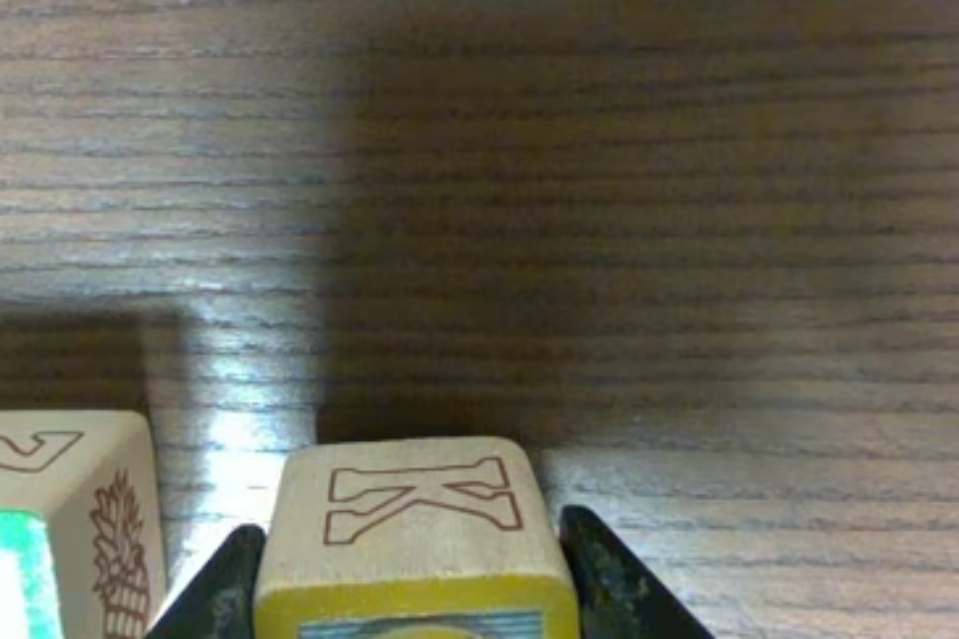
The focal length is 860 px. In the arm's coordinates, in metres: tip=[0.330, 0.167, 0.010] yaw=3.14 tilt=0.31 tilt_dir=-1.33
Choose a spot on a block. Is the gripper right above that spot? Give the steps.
Block: at (416, 600)
Spot straight below the gripper: (392, 596)
Gap right in the image ≈ 0.004 m
Gap up in the image ≈ 0.008 m
Image right, in the arm's axes = (cos(yaw), sin(yaw)) = (cos(3.14), sin(3.14)) = (-1.000, 0.002)
Image up, in the arm's axes = (-sin(yaw), cos(yaw)) = (-0.002, -1.000)
Move = gap right × image right + gap up × image up = 0.004 × (-1.000, 0.002) + 0.008 × (-0.002, -1.000) = (-0.004, -0.008) m
New position = tip + move = (0.330, 0.167) + (-0.004, -0.008) = (0.326, 0.159) m
Distance to move = √((-0.004)² + (-0.008)²) = 0.009 m
Lined up (within 0.02 m)? 0.009 < 0.02, so yes
